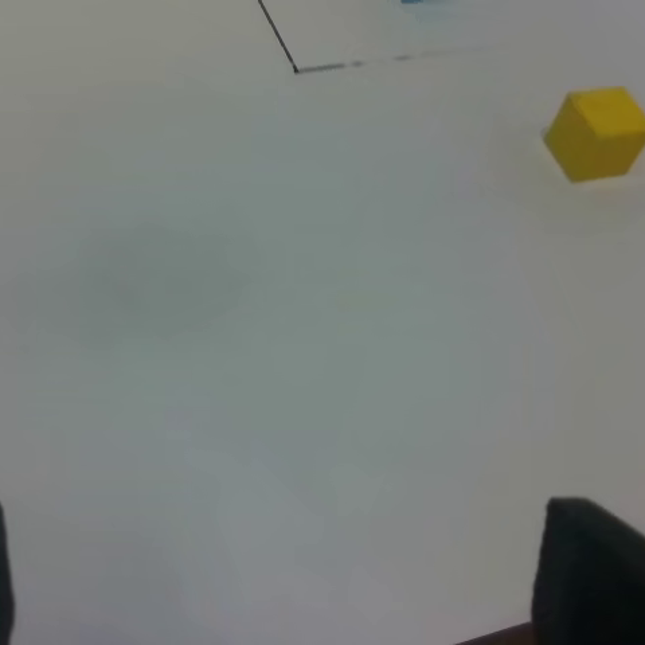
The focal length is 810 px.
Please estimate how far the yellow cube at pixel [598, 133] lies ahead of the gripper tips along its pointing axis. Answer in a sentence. Moving straight along its axis, the tool tip reaches the level of the yellow cube at pixel [598, 133] after 36.1cm.
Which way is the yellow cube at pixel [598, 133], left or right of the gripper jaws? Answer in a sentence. The yellow cube at pixel [598, 133] is positioned to the gripper's right.
